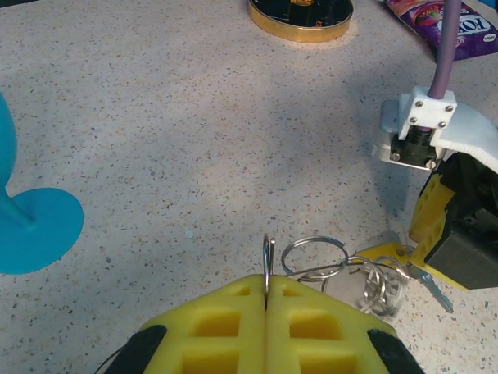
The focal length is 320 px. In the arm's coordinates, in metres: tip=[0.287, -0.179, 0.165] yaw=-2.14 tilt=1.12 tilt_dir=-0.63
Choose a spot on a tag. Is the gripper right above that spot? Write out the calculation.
Tag: at (384, 252)
Going straight down, the gripper lands at: (241, 361)
Error right in the image ~ 0.115 m
Error up in the image ~ 0.082 m
Image right, in the arm's axes = (cos(yaw), sin(yaw)) = (cos(-2.14), sin(-2.14)) = (-0.539, -0.842)
Image up, in the arm's axes = (-sin(yaw), cos(yaw)) = (0.842, -0.539)
Move = error right * image right + error up * image up = 0.115 * (-0.539, -0.842) + 0.082 * (0.842, -0.539) = (0.007, -0.141) m
Goal = tip + move = (0.287, -0.179) + (0.007, -0.141) = (0.294, -0.320) m
Length of the move = sqrt(0.007**2 + (-0.141)**2) = 0.141 m
Lined up (within 0.02 m)? 0.141 >= 0.02, so no
